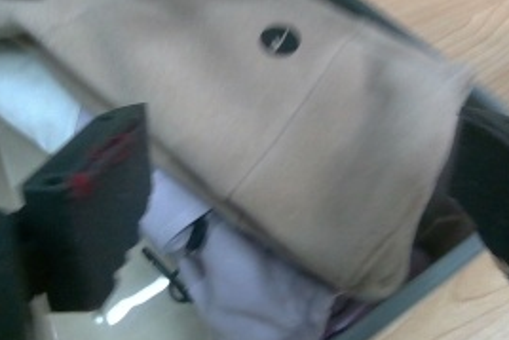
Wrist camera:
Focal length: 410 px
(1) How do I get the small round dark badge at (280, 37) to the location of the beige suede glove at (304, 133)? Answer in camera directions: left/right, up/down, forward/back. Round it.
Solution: right 1 centimeter, down 4 centimeters, back 2 centimeters
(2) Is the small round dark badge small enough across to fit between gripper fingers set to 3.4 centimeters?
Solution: yes
